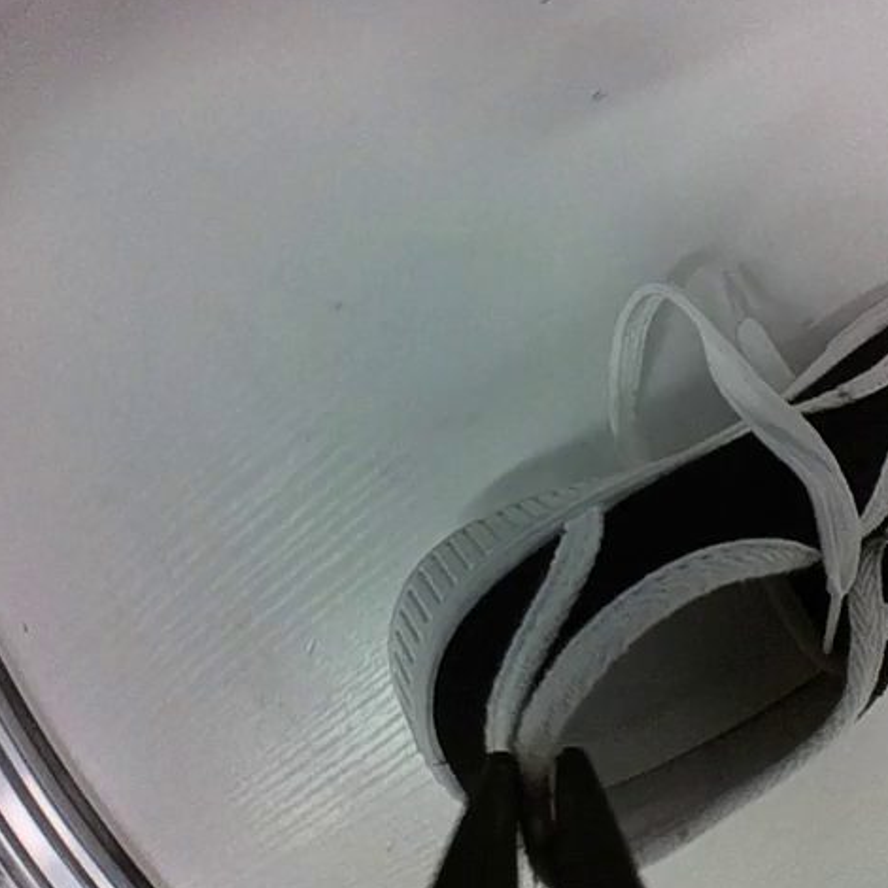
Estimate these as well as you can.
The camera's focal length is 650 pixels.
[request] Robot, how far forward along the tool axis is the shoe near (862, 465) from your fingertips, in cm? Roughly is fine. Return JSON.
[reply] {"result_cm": 8}
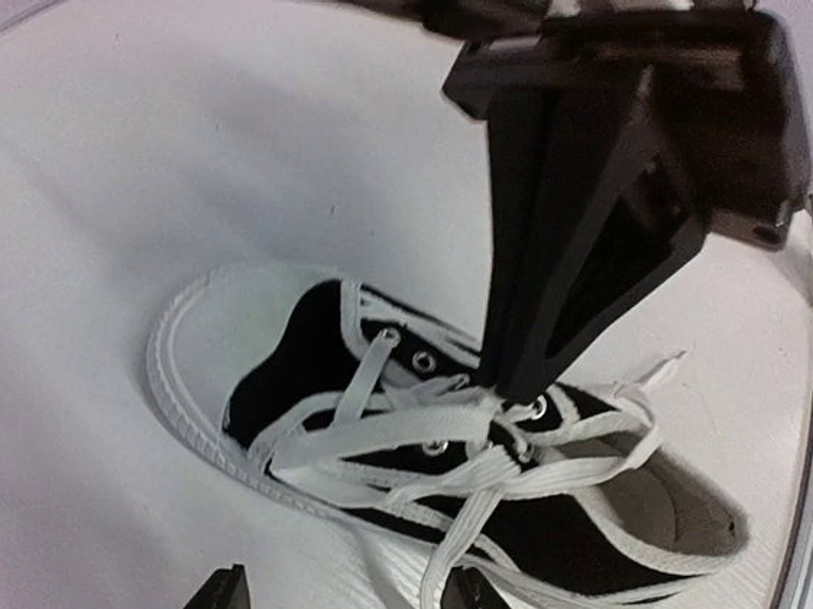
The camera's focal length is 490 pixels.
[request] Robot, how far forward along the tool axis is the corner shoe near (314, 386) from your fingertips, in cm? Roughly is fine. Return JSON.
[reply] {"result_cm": 8}
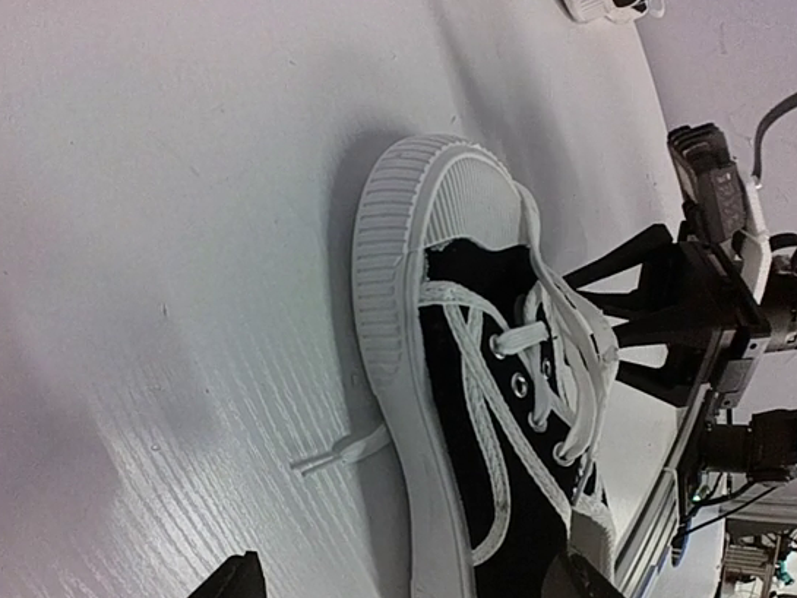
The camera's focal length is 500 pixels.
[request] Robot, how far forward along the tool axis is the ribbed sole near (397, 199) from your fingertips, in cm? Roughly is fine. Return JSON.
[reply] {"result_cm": 11}
